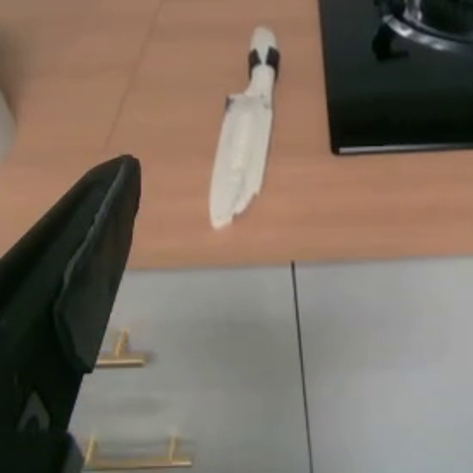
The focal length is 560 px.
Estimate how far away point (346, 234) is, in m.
0.381
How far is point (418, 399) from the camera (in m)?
0.606
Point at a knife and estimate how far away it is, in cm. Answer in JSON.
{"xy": [246, 129], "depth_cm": 44.2}
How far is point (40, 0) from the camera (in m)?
0.656
